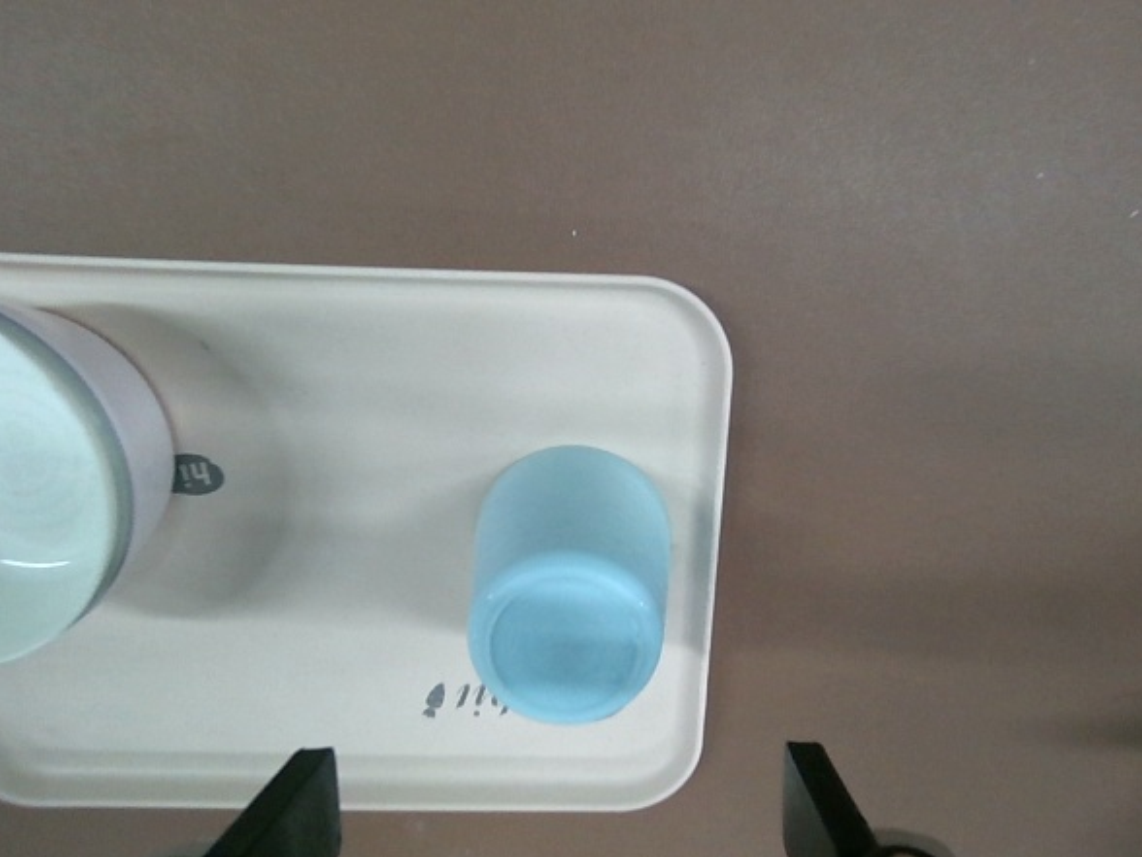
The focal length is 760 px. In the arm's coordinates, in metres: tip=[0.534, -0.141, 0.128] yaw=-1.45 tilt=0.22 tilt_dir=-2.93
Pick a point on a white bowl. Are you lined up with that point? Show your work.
White bowl: at (76, 432)
Spot straight below the gripper: (571, 644)
Offset right in the image ≈ -0.143 m
Offset up in the image ≈ 0.058 m
Image right, in the arm's axes = (cos(yaw), sin(yaw)) = (cos(-1.45), sin(-1.45)) = (0.121, -0.993)
Image up, in the arm's axes = (-sin(yaw), cos(yaw)) = (0.993, 0.121)
Move = offset right · image right + offset up · image up = -0.143 · (0.121, -0.993) + 0.058 · (0.993, 0.121) = (0.040, 0.149) m
Target = tip + move = (0.534, -0.141) + (0.040, 0.149) = (0.574, 0.008) m
Length of the move = √(0.040² + 0.149²) = 0.154 m
Lined up (within 0.02 m)? 0.154 ≥ 0.02, so no
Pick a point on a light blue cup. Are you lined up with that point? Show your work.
Light blue cup: at (573, 529)
Spot straight below the gripper: (571, 644)
Offset right in the image ≈ 0.001 m
Offset up in the image ≈ 0.025 m
Image right, in the arm's axes = (cos(yaw), sin(yaw)) = (cos(-1.45), sin(-1.45)) = (0.121, -0.993)
Image up, in the arm's axes = (-sin(yaw), cos(yaw)) = (0.993, 0.121)
Move = offset right · image right + offset up · image up = 0.001 · (0.121, -0.993) + 0.025 · (0.993, 0.121) = (0.025, 0.002) m
Target = tip + move = (0.534, -0.141) + (0.025, 0.002) = (0.559, -0.139) m
Length of the move = √(0.025² + 0.002²) = 0.025 m
Lined up (within 0.02 m)? 0.025 ≥ 0.02, so no
